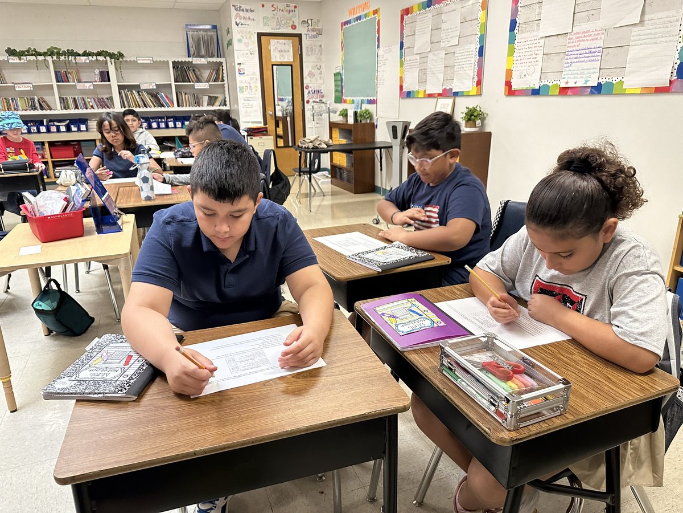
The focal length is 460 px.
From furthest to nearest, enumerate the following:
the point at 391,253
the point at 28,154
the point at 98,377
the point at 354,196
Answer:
the point at 354,196 > the point at 28,154 > the point at 391,253 > the point at 98,377

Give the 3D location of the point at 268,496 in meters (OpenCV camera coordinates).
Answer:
(-0.25, 0.83, 1.58)

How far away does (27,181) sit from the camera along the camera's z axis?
432cm

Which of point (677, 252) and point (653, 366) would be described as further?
point (677, 252)

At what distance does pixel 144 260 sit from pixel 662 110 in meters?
3.04

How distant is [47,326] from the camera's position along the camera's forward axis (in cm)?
264

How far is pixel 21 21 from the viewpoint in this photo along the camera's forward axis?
7.10m

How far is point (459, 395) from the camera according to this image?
918 mm

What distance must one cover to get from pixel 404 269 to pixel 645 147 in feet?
7.14

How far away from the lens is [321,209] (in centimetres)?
581

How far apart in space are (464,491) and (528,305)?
55cm

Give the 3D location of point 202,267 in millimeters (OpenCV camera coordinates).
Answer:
(-384, 29, 1255)

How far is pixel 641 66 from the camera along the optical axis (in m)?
2.82

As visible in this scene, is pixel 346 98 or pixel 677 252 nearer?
pixel 677 252

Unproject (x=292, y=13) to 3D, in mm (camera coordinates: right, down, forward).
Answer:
(-811, -4035, 7582)

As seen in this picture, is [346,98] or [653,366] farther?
[346,98]

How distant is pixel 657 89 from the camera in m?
2.75

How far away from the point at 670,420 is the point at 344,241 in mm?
1293

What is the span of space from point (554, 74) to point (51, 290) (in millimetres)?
3730

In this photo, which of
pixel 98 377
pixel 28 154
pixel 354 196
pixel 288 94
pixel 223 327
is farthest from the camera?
pixel 288 94

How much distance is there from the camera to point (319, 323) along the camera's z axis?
1147 millimetres

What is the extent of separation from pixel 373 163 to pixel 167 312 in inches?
228

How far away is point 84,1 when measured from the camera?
23.1 ft
